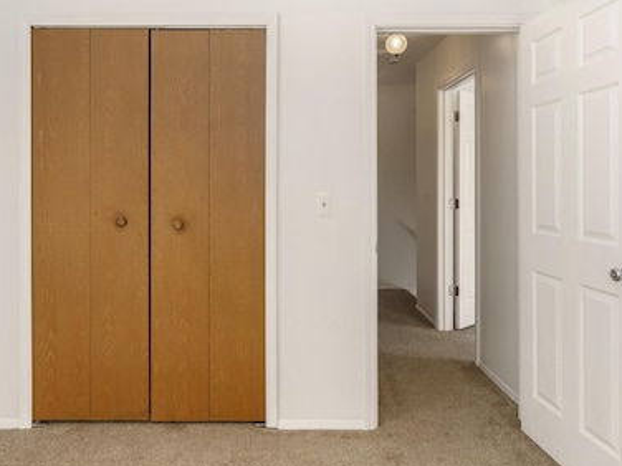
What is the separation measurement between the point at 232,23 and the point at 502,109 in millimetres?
1685

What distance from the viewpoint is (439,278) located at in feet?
14.5

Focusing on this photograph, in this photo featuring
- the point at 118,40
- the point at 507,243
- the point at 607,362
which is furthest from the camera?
the point at 507,243

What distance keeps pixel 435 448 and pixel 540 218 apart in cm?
113

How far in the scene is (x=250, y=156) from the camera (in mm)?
2396

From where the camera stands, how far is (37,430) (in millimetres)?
2412

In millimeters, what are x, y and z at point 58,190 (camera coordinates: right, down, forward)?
(-1238, -208, 2349)

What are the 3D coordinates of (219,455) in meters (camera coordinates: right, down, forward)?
(-0.41, 0.97, 2.26)

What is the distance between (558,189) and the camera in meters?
2.14

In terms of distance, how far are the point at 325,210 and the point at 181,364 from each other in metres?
1.03

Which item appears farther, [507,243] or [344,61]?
[507,243]

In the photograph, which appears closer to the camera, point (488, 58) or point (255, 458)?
point (255, 458)

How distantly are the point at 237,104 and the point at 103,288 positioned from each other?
1.11 meters

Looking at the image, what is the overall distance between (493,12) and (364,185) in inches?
41.1

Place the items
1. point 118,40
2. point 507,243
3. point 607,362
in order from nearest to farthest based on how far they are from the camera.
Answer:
point 607,362 < point 118,40 < point 507,243

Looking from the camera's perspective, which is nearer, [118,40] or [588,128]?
[588,128]

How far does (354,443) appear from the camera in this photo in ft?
7.86

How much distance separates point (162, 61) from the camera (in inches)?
91.5

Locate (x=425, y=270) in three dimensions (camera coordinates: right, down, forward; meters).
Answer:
(1.06, 0.33, 4.84)

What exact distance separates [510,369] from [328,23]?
2.16m

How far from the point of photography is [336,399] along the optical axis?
2527mm

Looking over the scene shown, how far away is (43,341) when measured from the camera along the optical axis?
2.41 metres

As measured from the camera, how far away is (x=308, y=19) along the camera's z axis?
2.36 m
